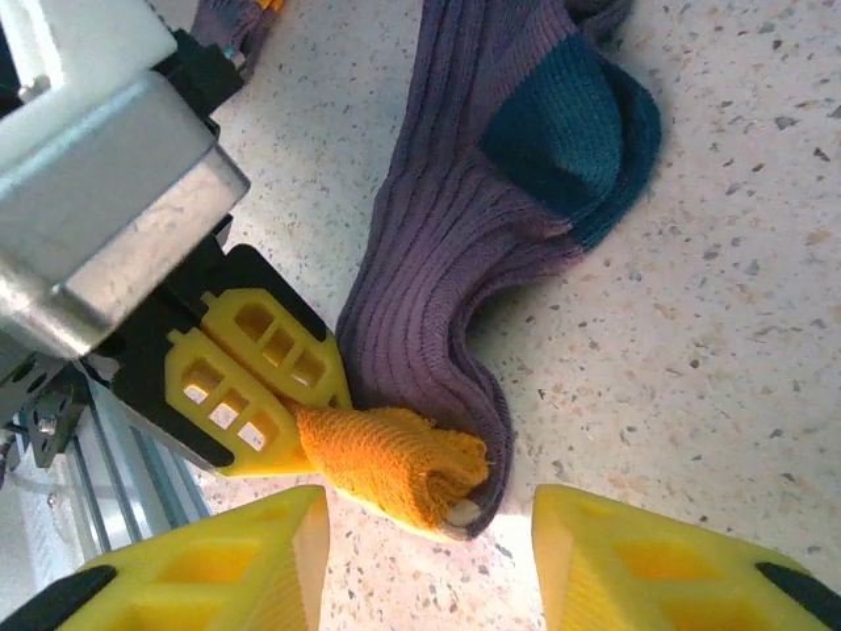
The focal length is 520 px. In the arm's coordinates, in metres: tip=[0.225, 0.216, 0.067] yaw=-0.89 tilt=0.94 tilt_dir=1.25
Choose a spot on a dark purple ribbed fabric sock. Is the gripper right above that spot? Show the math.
Dark purple ribbed fabric sock: at (460, 233)
Going straight down, the gripper lands at: (560, 498)
Gap right in the picture ≈ -0.016 m
Gap up in the picture ≈ 0.074 m
Picture right, in the arm's axes = (cos(yaw), sin(yaw)) = (cos(-0.89), sin(-0.89)) = (0.629, -0.777)
Picture up, in the arm's axes = (-sin(yaw), cos(yaw)) = (0.777, 0.629)
Move = gap right × picture right + gap up × picture up = -0.016 × (0.629, -0.777) + 0.074 × (0.777, 0.629) = (0.047, 0.059) m
Target = tip + move = (0.225, 0.216) + (0.047, 0.059) = (0.272, 0.275) m
Length of the move = √(0.047² + 0.059²) = 0.075 m
Lined up (within 0.02 m)? 0.075 ≥ 0.02, so no
